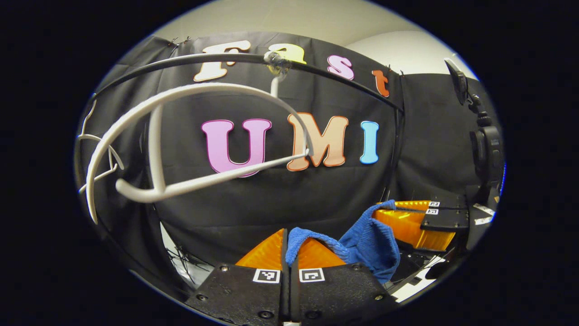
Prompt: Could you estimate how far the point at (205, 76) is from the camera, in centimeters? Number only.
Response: 47.3

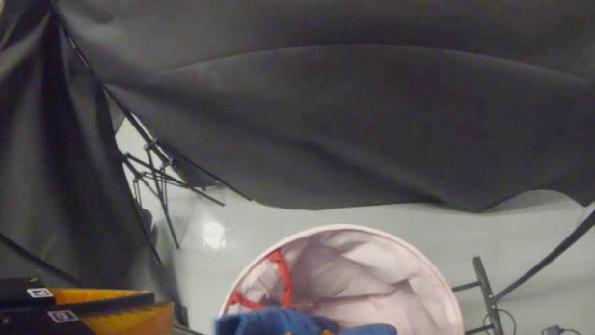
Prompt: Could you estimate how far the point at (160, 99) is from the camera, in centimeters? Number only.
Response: 72.3

